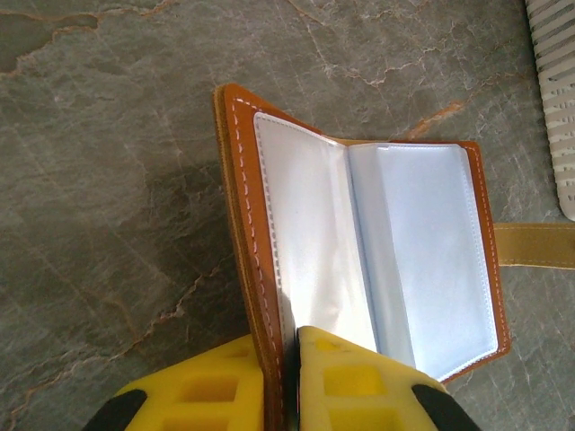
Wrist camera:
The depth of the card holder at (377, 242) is 13 centimeters.
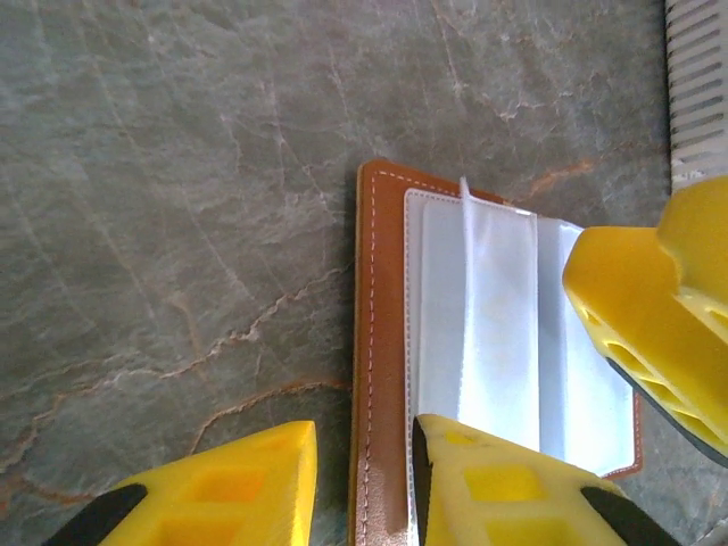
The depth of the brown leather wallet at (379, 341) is 11 centimeters.
